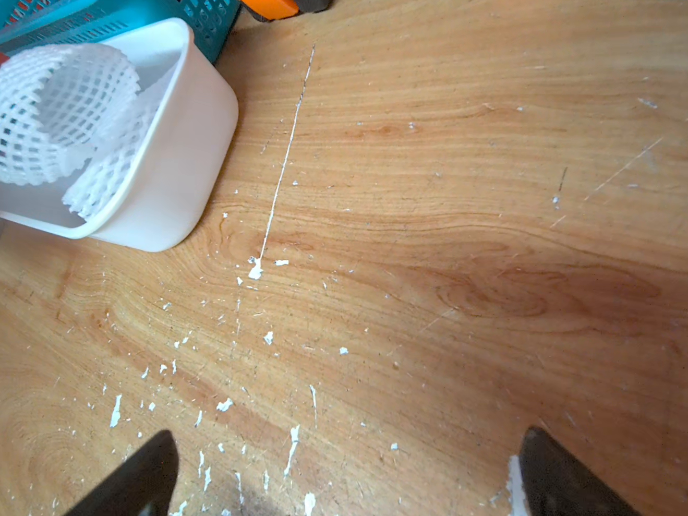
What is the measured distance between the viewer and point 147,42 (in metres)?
0.277

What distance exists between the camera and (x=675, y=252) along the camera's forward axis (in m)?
0.130

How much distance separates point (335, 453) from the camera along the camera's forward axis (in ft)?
0.556

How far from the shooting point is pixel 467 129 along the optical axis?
188mm

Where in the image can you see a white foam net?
[45, 110]

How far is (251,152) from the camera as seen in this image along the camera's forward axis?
272 millimetres

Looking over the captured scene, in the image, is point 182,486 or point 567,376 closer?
point 567,376

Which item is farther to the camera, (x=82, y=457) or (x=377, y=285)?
(x=82, y=457)

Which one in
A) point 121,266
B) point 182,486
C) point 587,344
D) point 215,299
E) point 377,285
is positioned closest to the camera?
point 587,344

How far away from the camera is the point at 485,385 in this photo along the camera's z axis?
0.148 meters

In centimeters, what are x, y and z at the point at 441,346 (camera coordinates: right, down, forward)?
(4.5, 3.7, 16.1)

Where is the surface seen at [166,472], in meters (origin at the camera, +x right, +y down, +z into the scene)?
(-0.046, 0.051, 0.093)

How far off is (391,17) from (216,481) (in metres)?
0.296

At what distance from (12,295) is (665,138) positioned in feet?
1.850

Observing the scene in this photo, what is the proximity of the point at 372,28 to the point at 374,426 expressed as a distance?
0.243 m

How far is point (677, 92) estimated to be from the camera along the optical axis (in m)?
0.145

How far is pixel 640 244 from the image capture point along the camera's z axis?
0.446 feet

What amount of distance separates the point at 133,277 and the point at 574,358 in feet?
1.012
